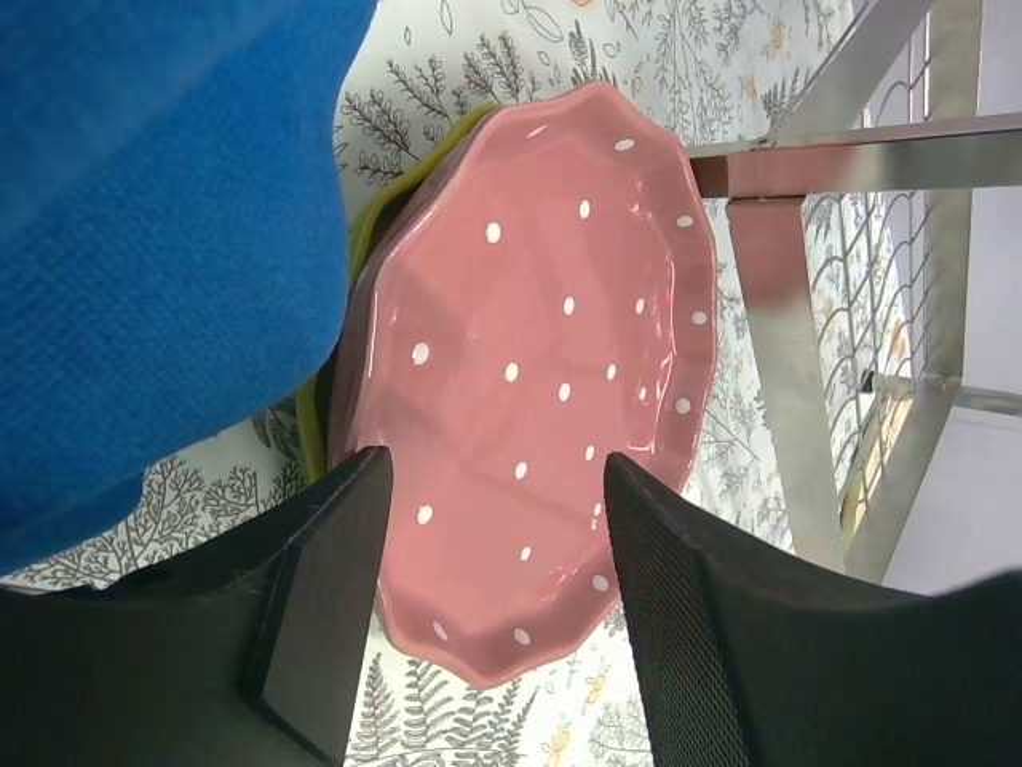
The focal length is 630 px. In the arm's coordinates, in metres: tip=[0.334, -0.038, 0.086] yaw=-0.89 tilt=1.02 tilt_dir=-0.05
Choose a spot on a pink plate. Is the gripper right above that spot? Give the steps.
Pink plate: at (530, 336)
Where the gripper would land: (401, 438)
Offset right in the image ≈ 0.055 m
Offset up in the image ≈ 0.024 m
Image right, in the arm's axes = (cos(yaw), sin(yaw)) = (cos(-0.89), sin(-0.89)) = (0.629, -0.777)
Image up, in the arm's axes = (-sin(yaw), cos(yaw)) = (0.777, 0.629)
Move = offset right × image right + offset up × image up = 0.055 × (0.629, -0.777) + 0.024 × (0.777, 0.629) = (0.053, -0.028) m
Target = tip + move = (0.334, -0.038) + (0.053, -0.028) = (0.387, -0.066) m
Length of the move = √(0.053² + (-0.028)²) = 0.060 m
Lined up (within 0.02 m)? 0.060 ≥ 0.02, so no
